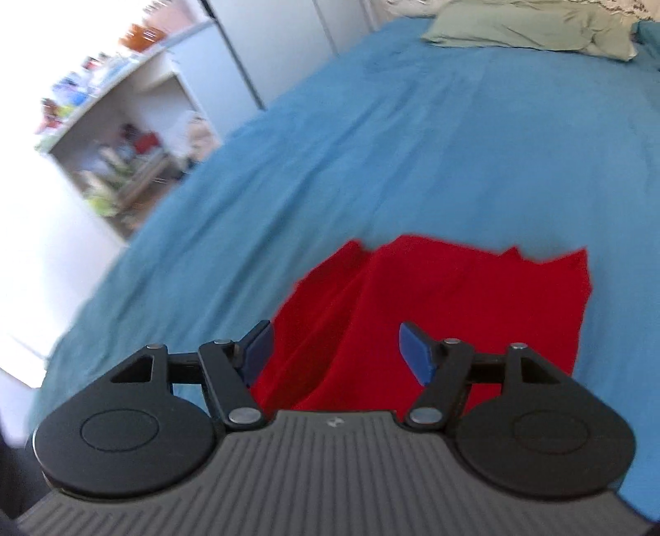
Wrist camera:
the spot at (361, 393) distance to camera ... 199mm.
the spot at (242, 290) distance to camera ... 352mm.
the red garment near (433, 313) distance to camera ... 223mm.
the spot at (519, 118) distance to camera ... 413mm.
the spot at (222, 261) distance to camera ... 395mm.
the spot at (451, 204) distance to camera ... 337mm.
